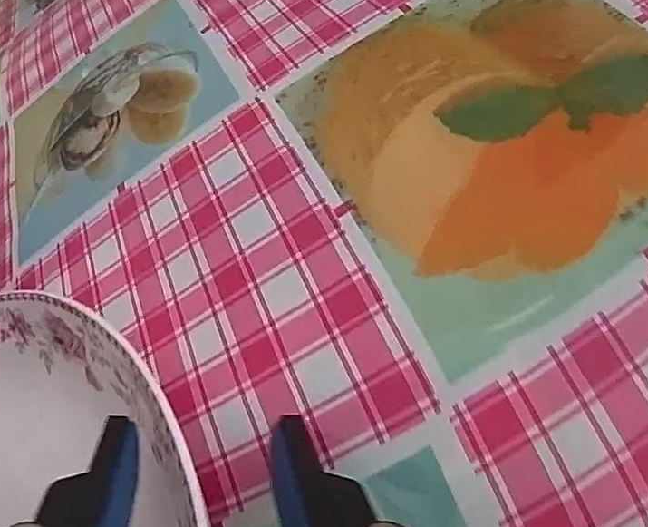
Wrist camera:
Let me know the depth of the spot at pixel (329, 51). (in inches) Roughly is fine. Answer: It's about 7 in away.
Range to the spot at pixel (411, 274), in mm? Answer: Its depth is about 137 mm.
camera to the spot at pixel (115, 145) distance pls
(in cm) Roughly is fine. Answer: Maybe 21 cm.
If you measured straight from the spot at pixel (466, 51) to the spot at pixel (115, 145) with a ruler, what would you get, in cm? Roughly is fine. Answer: About 14 cm, straight-line.
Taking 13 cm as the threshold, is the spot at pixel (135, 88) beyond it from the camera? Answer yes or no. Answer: Yes.
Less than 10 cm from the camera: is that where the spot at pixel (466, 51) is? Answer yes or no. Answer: No.
